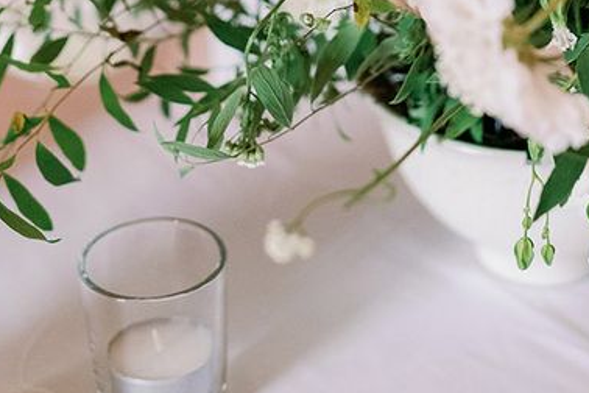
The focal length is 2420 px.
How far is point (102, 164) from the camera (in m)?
1.077
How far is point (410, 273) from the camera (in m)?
1.006
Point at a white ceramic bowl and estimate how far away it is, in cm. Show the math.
Position in the image: (493, 201)
Endpoints: (374, 105), (586, 261)
Apparent size = √((586 − 374)² + (261 − 105)²) = 263 px
Physical size ≈ 10.5 cm
Depth = focal length × physical size ÷ apparent size = 2420 × 10.5 ÷ 263 = 96.6 cm
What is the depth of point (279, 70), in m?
0.898
